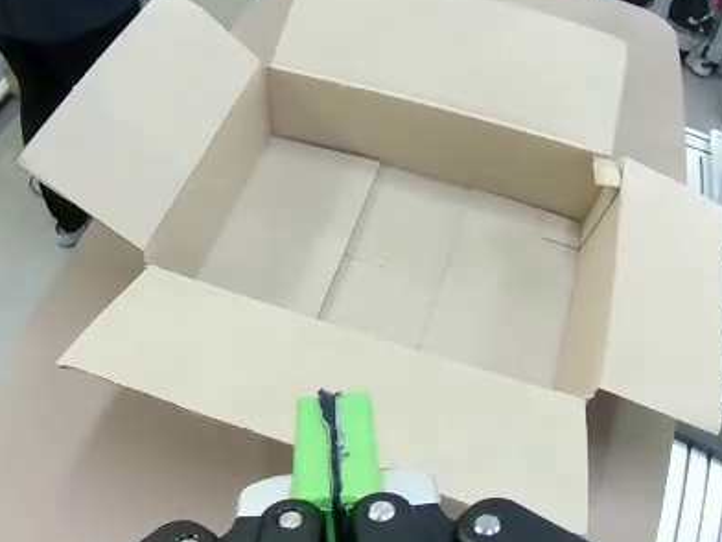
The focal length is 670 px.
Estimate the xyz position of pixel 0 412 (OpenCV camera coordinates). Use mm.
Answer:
(-312, 127, 515)

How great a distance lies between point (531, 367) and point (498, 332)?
0.146ft

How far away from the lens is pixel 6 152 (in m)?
1.82

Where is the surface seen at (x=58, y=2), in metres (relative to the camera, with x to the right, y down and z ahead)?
(-0.496, -0.446, 0.962)

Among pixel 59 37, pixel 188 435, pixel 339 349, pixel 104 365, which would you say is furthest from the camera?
pixel 59 37

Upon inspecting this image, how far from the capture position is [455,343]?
23.19 inches

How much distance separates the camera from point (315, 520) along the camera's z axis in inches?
4.42

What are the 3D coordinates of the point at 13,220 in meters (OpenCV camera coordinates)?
(-0.966, -0.137, 1.681)

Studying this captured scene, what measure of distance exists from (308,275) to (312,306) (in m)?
0.03

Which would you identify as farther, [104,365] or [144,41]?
[144,41]

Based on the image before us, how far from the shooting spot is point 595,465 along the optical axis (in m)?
0.54

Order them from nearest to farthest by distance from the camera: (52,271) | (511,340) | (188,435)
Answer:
1. (188,435)
2. (511,340)
3. (52,271)

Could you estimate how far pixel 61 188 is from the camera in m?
0.46

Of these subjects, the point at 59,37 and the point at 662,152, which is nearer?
the point at 662,152

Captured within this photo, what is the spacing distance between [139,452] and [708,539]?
610 millimetres

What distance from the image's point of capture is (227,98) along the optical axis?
0.58 metres

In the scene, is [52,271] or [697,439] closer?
[697,439]

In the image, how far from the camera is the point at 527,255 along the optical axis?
0.65 meters

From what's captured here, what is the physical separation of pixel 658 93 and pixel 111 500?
0.79 m

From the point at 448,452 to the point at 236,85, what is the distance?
0.38 meters

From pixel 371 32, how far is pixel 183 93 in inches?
7.94

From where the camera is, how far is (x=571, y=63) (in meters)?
0.63

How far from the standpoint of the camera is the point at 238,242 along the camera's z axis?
63.1cm
